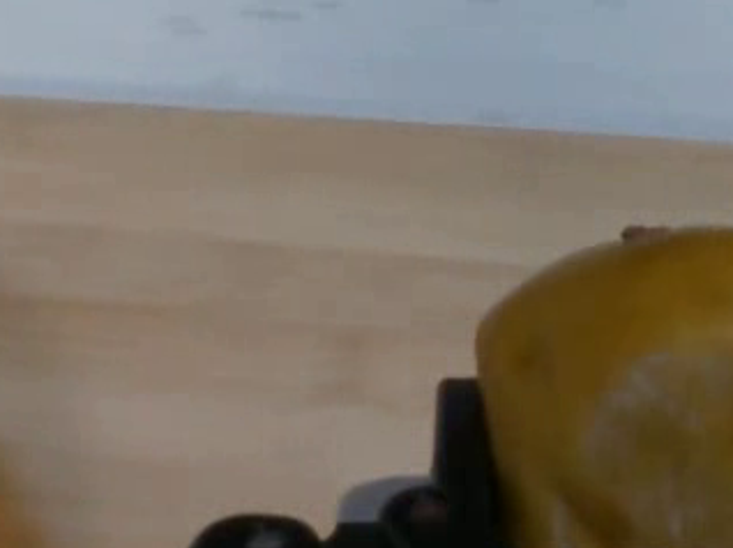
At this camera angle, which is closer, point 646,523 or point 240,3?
point 646,523

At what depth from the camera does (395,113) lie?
466mm

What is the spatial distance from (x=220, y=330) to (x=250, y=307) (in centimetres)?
1.2

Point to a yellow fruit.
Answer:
(699, 443)

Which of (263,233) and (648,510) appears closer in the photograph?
(648,510)

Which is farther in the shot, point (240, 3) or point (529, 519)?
point (240, 3)

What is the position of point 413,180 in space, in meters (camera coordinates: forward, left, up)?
(0.446, -0.015, 0.030)

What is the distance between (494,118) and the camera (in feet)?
1.497

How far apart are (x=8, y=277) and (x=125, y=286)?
41 mm

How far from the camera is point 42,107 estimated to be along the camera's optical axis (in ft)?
1.595

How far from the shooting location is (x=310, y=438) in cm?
42.6

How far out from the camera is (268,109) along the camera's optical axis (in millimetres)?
476

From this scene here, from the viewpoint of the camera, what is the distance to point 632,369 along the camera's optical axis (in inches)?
5.71

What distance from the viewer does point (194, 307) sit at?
44.7 centimetres

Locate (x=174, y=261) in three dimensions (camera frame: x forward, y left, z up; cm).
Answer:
(45.4, 6.2, 0.4)

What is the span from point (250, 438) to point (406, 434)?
1.92 inches

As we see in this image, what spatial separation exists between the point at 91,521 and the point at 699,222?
0.206m

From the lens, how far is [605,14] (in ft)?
1.507
